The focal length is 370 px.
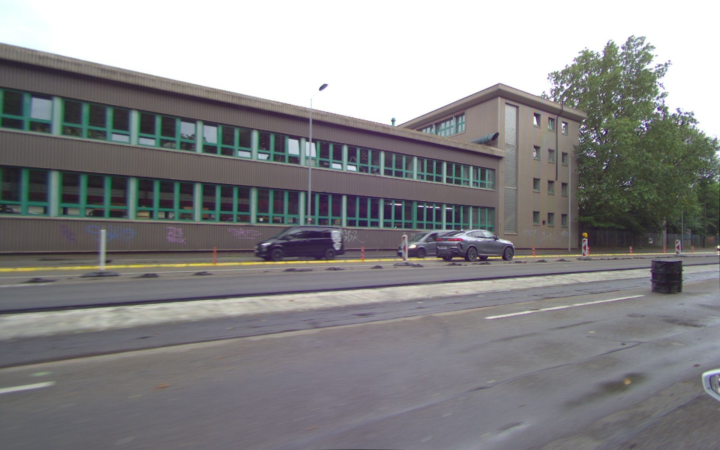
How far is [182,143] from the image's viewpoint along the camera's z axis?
2391 centimetres

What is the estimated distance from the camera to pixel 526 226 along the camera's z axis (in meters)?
41.7

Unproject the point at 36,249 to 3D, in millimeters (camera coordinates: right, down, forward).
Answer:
(-17239, 1098, 19511)

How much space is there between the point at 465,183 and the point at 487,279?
87.9ft

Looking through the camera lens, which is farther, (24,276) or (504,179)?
(504,179)

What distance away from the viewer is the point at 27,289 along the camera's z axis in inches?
270

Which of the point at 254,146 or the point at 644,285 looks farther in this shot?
the point at 254,146

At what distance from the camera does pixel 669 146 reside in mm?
43914

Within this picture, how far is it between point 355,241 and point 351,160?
928 cm

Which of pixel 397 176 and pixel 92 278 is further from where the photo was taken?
pixel 397 176

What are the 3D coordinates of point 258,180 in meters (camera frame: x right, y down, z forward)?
(-7.30, -3.20, 25.92)

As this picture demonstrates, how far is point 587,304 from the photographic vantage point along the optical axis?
7785mm

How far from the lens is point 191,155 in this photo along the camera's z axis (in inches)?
932

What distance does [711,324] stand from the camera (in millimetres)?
6287

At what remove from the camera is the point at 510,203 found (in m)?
40.7

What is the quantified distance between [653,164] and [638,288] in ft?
140

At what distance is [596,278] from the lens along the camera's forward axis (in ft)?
43.2

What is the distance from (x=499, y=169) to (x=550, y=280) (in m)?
29.5

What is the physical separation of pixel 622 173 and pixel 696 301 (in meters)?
42.8

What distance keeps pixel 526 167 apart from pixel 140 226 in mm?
37950

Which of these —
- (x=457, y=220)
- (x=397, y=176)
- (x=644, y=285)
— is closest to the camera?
(x=644, y=285)

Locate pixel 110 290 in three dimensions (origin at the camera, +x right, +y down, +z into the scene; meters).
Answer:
(-4.98, 1.18, 7.29)

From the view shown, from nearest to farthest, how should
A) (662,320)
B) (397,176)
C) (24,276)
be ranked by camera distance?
(662,320) < (24,276) < (397,176)
